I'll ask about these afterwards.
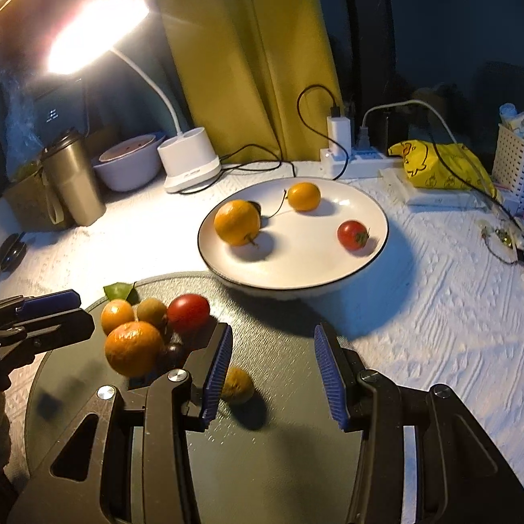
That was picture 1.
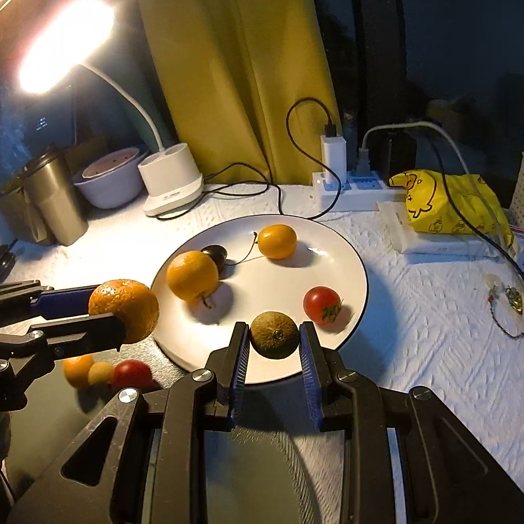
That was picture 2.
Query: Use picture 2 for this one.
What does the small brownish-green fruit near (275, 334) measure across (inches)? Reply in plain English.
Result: 0.9 in, roughly.
